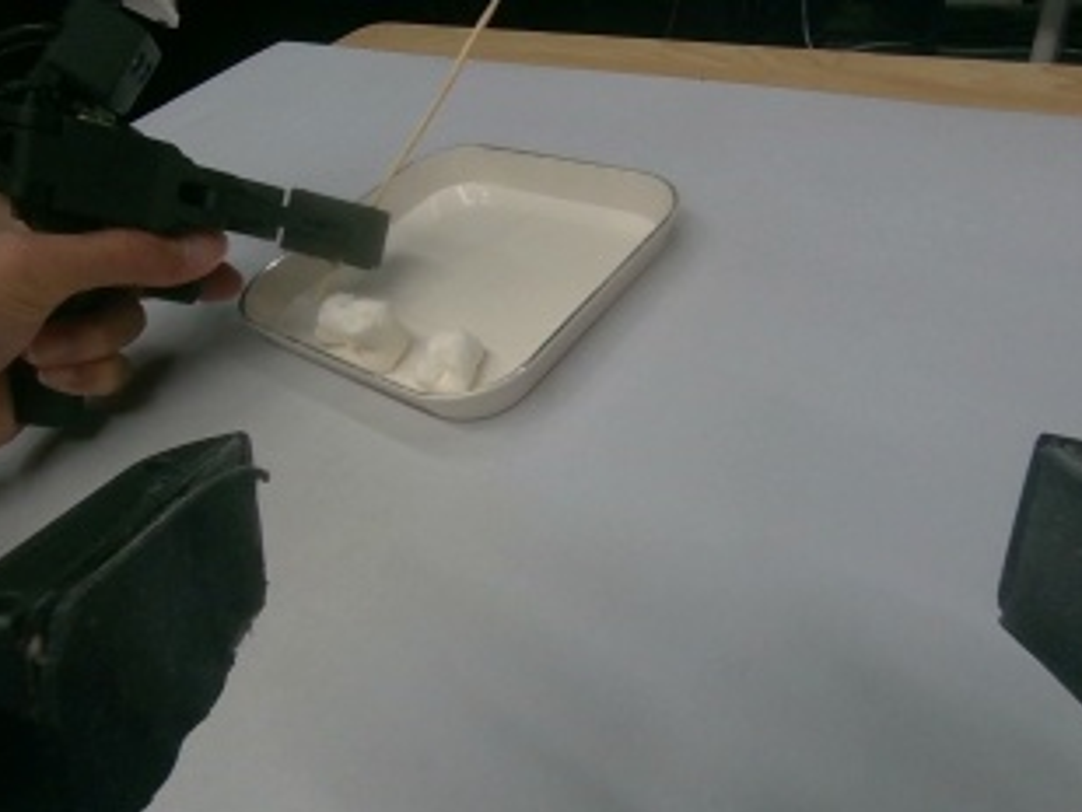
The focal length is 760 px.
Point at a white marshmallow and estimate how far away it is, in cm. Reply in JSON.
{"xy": [446, 369], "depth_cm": 27.1}
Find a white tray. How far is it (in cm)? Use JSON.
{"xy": [523, 232], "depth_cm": 34.6}
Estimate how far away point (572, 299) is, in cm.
30.3
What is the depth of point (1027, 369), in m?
0.236
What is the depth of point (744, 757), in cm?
17.3
